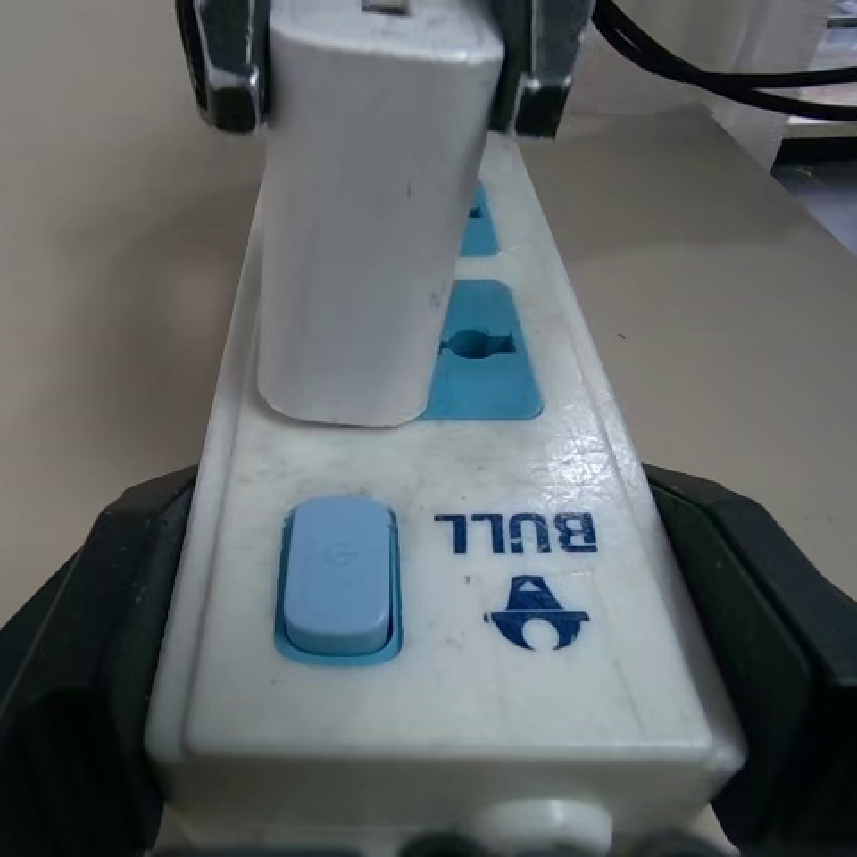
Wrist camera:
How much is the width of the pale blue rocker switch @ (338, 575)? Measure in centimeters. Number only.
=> 1.2
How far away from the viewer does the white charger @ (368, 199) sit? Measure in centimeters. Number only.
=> 7.0
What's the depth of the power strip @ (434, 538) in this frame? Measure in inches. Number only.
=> 3.2
